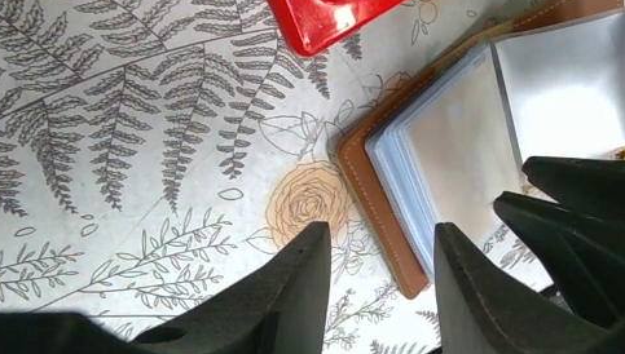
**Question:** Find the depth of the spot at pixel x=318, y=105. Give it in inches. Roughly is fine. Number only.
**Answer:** 8

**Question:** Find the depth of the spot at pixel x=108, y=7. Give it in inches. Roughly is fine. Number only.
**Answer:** 6

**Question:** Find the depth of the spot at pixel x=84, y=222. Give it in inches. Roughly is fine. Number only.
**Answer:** 7

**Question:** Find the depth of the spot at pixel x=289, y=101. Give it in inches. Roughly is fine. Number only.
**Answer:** 8

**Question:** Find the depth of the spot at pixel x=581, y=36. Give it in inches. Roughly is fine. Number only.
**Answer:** 9

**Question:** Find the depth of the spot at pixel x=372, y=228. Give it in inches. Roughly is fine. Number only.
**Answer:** 10

